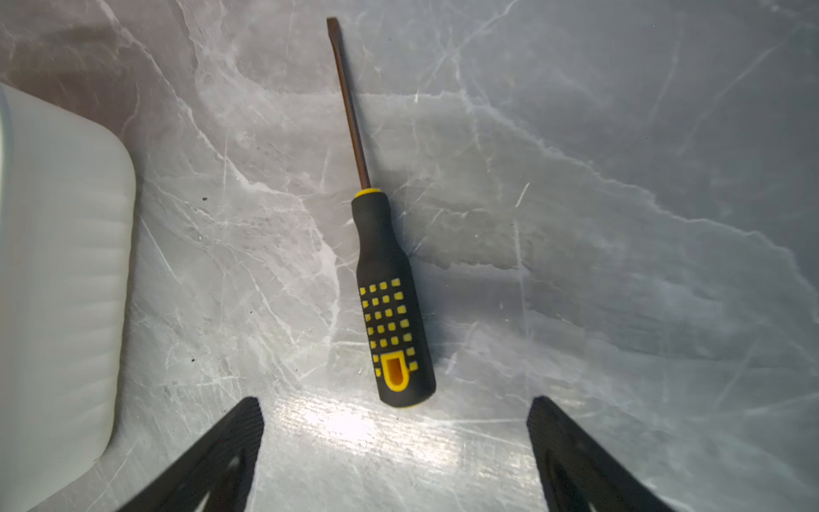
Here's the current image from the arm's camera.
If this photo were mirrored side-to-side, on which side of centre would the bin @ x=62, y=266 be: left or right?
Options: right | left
right
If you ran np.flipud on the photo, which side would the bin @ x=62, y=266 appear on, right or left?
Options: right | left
left
